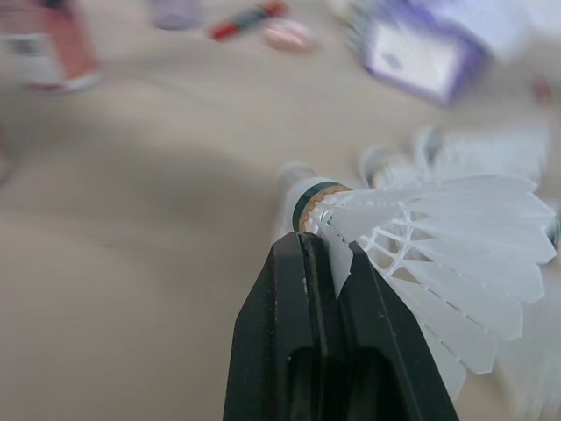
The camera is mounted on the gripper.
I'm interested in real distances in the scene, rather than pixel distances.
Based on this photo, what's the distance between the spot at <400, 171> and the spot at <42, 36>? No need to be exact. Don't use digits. thirty-one centimetres
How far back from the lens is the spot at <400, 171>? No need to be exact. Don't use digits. twenty-four centimetres
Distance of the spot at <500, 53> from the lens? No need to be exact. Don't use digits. twenty-nine centimetres
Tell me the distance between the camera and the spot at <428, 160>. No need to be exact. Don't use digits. twenty-four centimetres
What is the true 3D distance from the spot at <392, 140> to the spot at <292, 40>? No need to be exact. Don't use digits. twenty-one centimetres
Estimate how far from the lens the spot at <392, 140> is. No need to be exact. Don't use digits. twenty-seven centimetres
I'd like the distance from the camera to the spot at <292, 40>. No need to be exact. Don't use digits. forty centimetres
